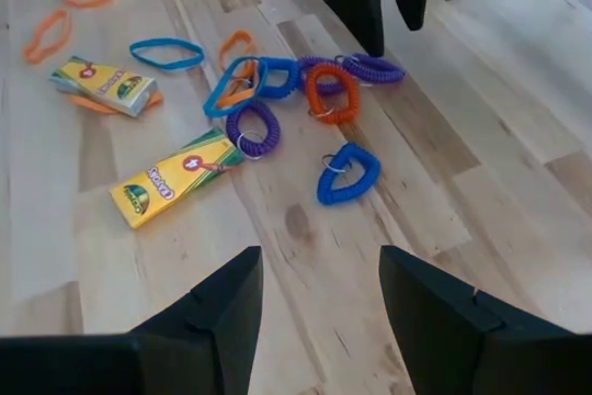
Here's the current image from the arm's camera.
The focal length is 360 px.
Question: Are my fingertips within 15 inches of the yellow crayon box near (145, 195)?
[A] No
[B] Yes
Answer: [B] Yes

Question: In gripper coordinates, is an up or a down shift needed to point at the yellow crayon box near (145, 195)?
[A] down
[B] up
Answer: [A] down

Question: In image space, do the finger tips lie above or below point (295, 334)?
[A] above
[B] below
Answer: [A] above

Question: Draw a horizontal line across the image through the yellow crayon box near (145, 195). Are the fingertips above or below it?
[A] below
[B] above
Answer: [A] below

